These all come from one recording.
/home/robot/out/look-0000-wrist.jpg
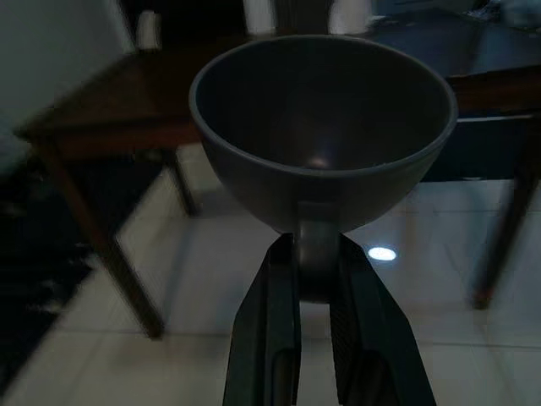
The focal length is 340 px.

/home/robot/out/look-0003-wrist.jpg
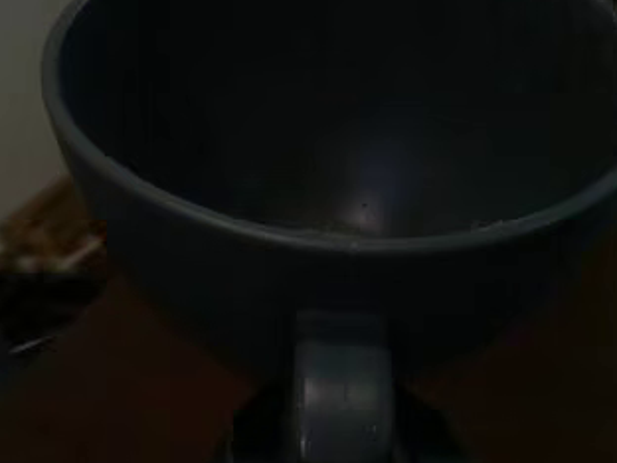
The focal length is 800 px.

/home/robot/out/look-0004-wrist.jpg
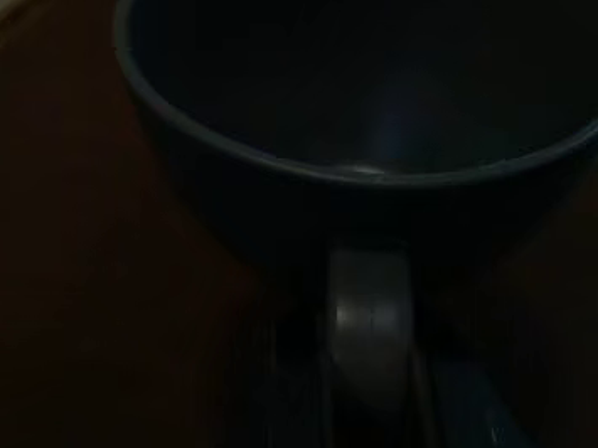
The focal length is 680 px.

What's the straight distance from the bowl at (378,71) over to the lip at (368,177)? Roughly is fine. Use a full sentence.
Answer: The estimated distance from the lip at (368,177) to the bowl at (378,71) is 90 millimetres.
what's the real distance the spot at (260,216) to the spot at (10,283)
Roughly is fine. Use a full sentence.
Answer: Going straight from the spot at (260,216) to the spot at (10,283) covers 132 millimetres.
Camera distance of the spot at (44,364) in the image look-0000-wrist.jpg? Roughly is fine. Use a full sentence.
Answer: Along the camera's viewing axis, the spot at (44,364) in the image look-0000-wrist.jpg is 869 millimetres out.
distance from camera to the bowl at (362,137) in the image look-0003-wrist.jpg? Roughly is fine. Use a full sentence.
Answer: The distance between the camera and the bowl at (362,137) in the image look-0003-wrist.jpg comes out to 176 millimetres.
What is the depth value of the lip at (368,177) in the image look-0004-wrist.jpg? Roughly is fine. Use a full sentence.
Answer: The photo places the lip at (368,177) in the image look-0004-wrist.jpg at a depth of 87 millimetres.
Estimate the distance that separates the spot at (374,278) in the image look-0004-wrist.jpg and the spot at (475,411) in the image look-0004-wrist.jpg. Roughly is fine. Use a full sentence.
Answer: The Euclidean distance from the spot at (374,278) in the image look-0004-wrist.jpg to the spot at (475,411) in the image look-0004-wrist.jpg measures 22 millimetres.
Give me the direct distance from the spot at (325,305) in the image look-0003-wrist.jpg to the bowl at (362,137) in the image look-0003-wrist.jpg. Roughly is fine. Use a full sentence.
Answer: The real-world distance between the spot at (325,305) in the image look-0003-wrist.jpg and the bowl at (362,137) in the image look-0003-wrist.jpg is approximately 85 millimetres.
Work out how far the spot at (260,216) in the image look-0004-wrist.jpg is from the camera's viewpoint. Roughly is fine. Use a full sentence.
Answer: The spot at (260,216) in the image look-0004-wrist.jpg appears at a camera distance of 100 millimetres.
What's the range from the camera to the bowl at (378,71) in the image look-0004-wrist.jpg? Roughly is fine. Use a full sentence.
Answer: Relative to the camera, the bowl at (378,71) in the image look-0004-wrist.jpg sits at a depth of 170 millimetres.
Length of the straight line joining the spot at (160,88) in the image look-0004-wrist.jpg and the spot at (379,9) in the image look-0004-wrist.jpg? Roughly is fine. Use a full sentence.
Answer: The segment joining the spot at (160,88) in the image look-0004-wrist.jpg and the spot at (379,9) in the image look-0004-wrist.jpg has a length of 61 millimetres.
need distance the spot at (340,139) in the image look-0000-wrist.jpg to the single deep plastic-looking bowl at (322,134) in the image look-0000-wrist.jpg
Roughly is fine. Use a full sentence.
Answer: From the spot at (340,139) in the image look-0000-wrist.jpg to the single deep plastic-looking bowl at (322,134) in the image look-0000-wrist.jpg it is 9 millimetres.
